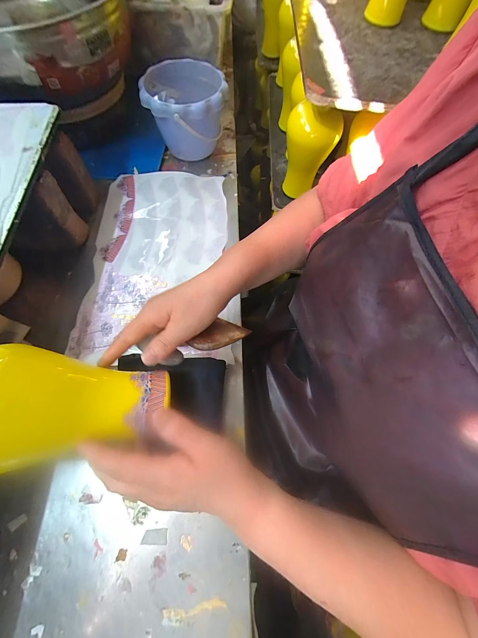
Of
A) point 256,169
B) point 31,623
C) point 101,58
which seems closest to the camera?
point 31,623

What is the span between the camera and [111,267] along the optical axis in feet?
1.37

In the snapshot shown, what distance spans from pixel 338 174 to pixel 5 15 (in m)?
0.82

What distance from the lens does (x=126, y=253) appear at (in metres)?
0.43

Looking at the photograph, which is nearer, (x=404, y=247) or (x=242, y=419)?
(x=404, y=247)

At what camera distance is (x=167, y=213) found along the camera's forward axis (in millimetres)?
462

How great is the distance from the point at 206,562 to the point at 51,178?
53.2 centimetres

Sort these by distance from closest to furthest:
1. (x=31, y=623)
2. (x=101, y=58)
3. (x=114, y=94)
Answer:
(x=31, y=623)
(x=101, y=58)
(x=114, y=94)

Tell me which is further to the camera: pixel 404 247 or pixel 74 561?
pixel 74 561

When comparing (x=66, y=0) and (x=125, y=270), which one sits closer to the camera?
(x=125, y=270)

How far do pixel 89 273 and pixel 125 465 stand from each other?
32.7cm

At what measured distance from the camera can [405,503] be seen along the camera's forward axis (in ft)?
0.61

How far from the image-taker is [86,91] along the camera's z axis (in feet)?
1.40

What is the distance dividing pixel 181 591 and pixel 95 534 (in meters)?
0.12

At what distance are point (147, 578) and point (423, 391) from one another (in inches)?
13.60

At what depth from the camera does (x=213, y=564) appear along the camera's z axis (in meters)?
0.28

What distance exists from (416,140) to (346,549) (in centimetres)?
33.6

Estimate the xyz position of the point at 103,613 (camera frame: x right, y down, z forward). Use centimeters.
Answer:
(-14.3, 31.2, 26.0)

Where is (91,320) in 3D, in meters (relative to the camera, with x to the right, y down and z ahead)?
(-0.227, 0.003, 0.378)

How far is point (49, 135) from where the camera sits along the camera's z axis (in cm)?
34.6

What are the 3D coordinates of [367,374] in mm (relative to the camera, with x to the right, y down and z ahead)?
(101, 44, 193)

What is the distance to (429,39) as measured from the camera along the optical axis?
0.47 m

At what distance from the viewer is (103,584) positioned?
0.881 ft
